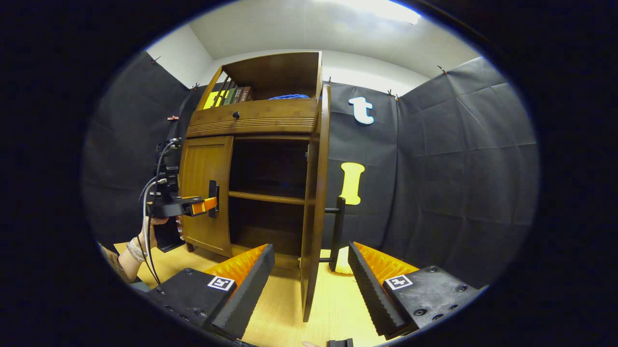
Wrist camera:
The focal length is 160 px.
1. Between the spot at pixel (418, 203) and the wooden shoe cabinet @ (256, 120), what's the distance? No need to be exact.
1.00 m
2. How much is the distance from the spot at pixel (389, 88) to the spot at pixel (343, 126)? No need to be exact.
0.77 m
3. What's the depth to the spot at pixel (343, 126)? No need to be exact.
1.05 m
